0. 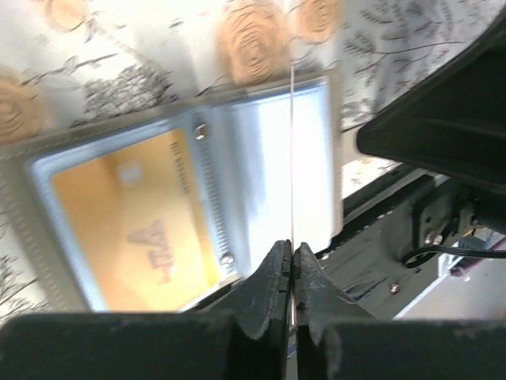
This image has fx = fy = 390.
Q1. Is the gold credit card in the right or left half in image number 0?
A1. left

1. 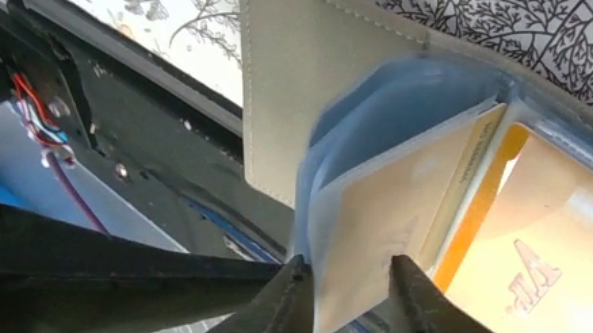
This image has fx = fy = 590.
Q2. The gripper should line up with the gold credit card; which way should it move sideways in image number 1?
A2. right

